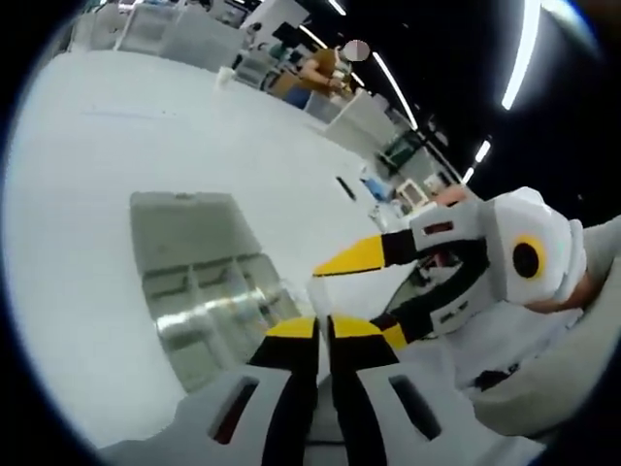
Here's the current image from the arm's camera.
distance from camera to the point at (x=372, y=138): 1413 millimetres.
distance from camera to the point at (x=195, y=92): 472 millimetres.
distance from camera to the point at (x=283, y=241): 369 millimetres.
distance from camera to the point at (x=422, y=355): 234 millimetres.
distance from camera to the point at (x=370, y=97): 997 millimetres.
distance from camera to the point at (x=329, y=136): 1130 millimetres.
